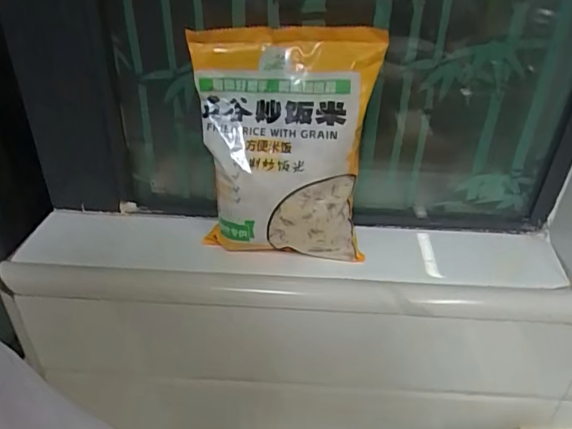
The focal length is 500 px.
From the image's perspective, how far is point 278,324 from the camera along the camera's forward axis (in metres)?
0.424

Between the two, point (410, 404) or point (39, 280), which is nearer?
point (39, 280)

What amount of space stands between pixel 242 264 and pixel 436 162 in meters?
0.301

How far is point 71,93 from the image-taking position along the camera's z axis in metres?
0.461

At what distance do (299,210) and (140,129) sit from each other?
189 millimetres

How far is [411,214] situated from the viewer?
0.491m

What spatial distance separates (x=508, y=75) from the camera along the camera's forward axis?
0.430m

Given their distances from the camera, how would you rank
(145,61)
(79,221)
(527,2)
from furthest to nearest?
(79,221) > (145,61) > (527,2)

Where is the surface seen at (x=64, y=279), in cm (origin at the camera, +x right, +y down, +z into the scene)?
(-18.9, 5.6, 43.1)

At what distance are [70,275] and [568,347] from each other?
43.2cm

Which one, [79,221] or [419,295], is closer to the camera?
[419,295]

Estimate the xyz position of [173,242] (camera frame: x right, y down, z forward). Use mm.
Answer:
(-104, 26, 462)

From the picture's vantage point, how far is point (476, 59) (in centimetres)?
42.0

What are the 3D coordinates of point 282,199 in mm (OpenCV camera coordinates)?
(-2, -12, 394)

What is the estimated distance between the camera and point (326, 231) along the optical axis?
41.3 centimetres

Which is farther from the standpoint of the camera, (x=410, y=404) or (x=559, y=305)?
(x=410, y=404)

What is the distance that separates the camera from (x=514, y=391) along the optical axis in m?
0.463

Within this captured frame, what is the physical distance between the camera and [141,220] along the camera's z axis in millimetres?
495

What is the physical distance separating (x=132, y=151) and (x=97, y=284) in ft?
0.446

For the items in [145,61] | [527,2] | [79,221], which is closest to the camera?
[527,2]

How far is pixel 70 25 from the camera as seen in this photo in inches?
16.81

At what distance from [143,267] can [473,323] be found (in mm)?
282

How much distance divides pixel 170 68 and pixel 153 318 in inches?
8.54
